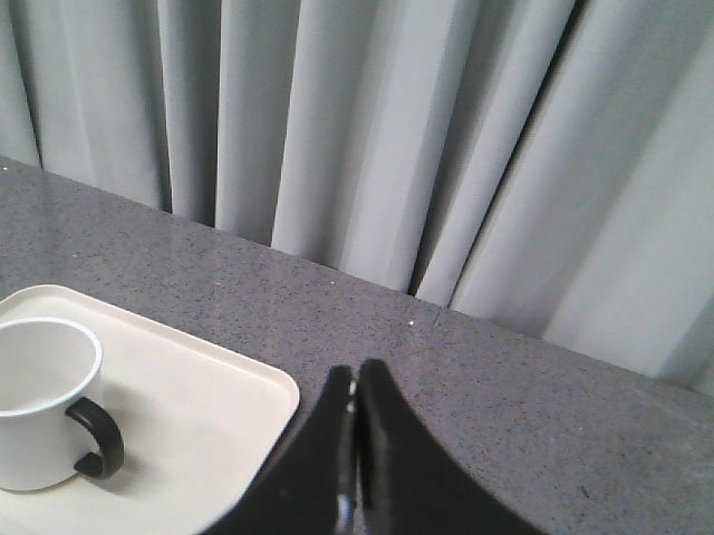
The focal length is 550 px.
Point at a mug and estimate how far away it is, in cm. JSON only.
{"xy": [50, 356], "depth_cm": 42.2}
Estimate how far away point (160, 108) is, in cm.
69.3
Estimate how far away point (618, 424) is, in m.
0.544
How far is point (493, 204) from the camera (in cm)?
59.5
